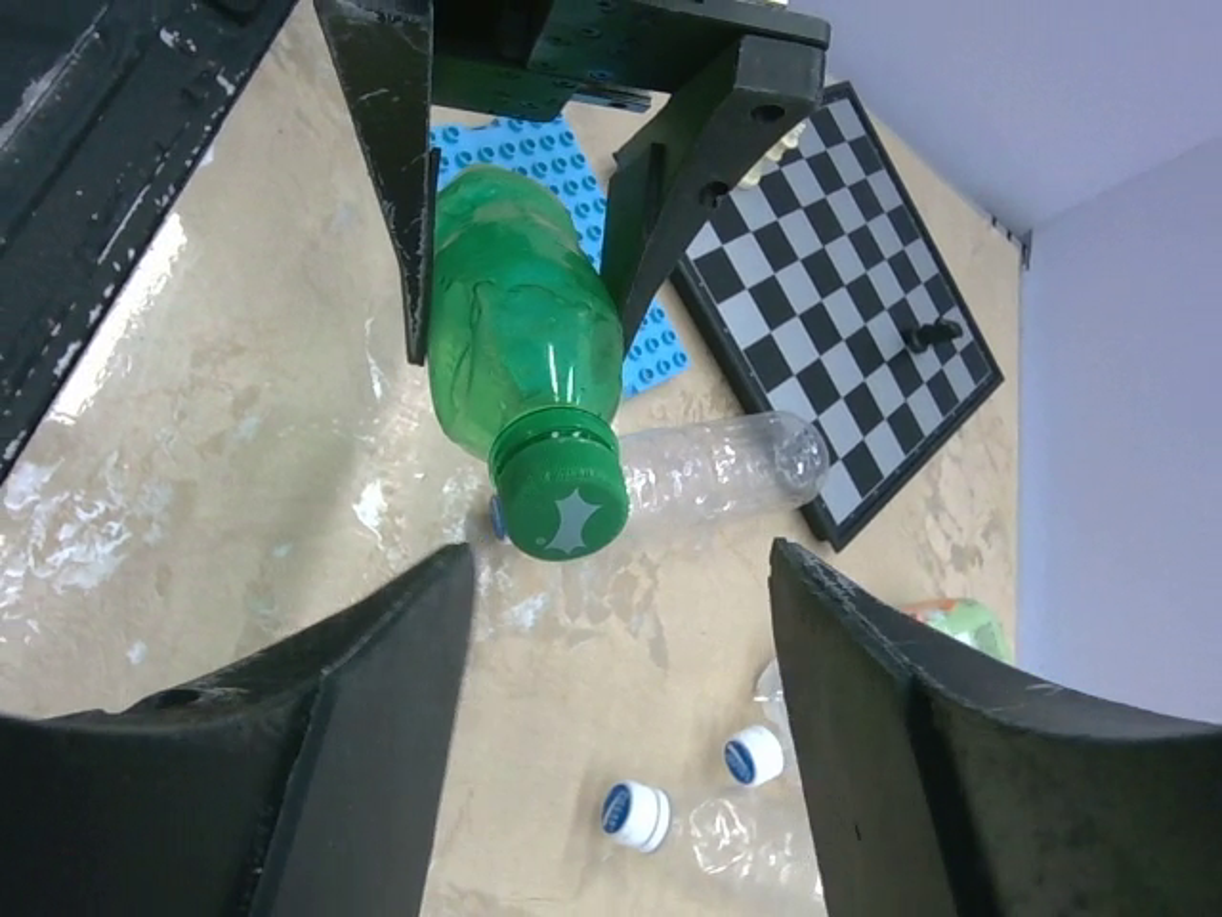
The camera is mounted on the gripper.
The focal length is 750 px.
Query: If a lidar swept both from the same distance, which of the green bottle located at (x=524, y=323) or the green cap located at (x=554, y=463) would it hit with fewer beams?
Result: The green cap.
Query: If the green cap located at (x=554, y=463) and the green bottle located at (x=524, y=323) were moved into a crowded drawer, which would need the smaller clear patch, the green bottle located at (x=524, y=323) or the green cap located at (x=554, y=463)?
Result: The green cap.
